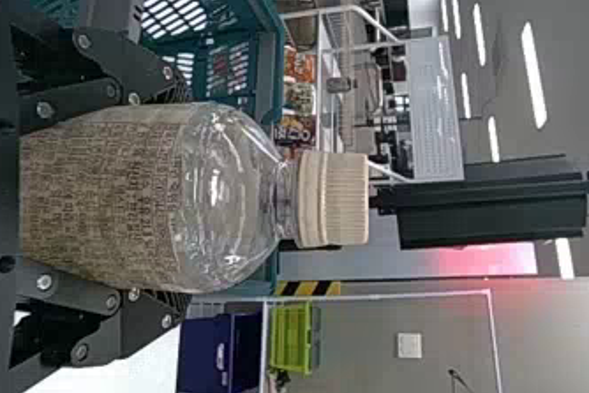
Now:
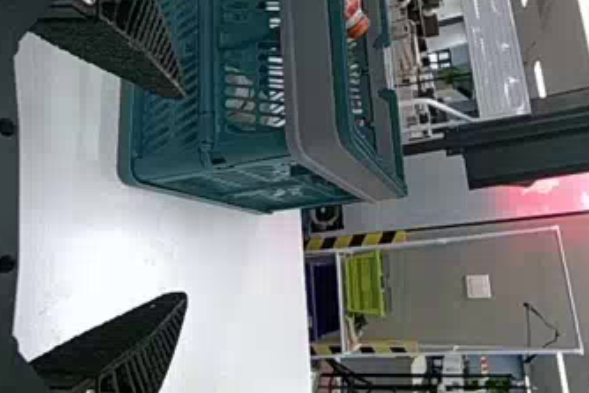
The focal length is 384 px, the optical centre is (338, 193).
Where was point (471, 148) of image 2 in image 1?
[402, 210]
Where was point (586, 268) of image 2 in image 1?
[514, 334]
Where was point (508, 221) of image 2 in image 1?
[446, 279]
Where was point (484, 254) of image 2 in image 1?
[417, 312]
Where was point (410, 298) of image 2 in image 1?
[339, 354]
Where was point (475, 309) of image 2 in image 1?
[404, 370]
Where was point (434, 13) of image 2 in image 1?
[402, 60]
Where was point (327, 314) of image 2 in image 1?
[246, 370]
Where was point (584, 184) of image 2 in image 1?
[520, 249]
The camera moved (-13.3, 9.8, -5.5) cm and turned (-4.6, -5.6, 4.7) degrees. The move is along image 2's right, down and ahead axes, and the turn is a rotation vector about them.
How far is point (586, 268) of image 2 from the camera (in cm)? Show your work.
In image 1: (514, 334)
Lens distortion: small
Without the rotation = (514, 334) rotated by (4.6, 5.6, -4.7) degrees = (567, 290)
Parallax in y = 290 - 268 = 22 px
Pixels from centre = 290 - 193 = 97 px
Depth = (focal length * move down - pixels from centre * move ahead) / parallax = (384 * 9.8 - 97 * (-5.5)) / 22 = (3763.2 - (-533.5)) / 22 = 4296.7 / 22 = 195.3 cm
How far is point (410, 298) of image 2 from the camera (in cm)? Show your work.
In image 1: (339, 354)
Lens distortion: small
Without the rotation = (339, 354) rotated by (4.6, 5.6, -4.7) degrees = (388, 318)
Parallax in x = 388 - 410 = -22 px
Pixels from centre = 388 - 338 = 50 px
Depth = (focal length * move right - pixels from centre * move ahead) / parallax = (384 * (-13.3) - 50 * (-5.5)) / (-22) = (-5107.2 - (-275)) / (-22) = -4832.2 / (-22) = 219.6 cm
